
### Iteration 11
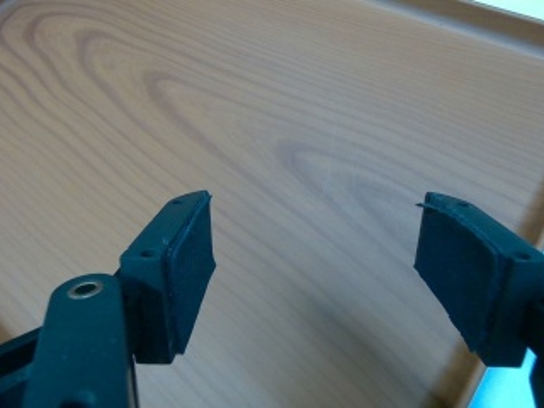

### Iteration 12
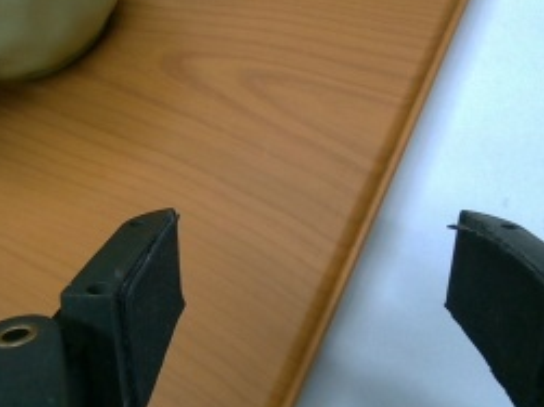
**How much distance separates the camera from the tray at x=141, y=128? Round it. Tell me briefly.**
The camera is 8 in from the tray at x=141, y=128.

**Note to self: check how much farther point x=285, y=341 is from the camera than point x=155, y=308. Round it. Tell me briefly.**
Around 2 in deeper.

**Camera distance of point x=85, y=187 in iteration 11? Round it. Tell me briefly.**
Estimated at 7 in.

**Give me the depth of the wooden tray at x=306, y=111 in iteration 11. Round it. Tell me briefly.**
Roughly 7 in from the viewpoint.

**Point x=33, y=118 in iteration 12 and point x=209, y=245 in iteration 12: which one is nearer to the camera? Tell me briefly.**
Point x=209, y=245 in iteration 12 is closest.

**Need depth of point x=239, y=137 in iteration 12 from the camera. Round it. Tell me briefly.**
Around 7 in.

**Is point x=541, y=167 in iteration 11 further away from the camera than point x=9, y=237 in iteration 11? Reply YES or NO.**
NO.

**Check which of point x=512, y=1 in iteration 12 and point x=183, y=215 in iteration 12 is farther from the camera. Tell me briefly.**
It's point x=512, y=1 in iteration 12.

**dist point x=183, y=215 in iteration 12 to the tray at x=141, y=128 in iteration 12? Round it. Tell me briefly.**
Close to 2 in.

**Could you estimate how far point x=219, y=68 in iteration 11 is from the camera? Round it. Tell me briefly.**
Close to 8 in.

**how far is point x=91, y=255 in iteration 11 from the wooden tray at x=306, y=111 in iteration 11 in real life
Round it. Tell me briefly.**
5 in

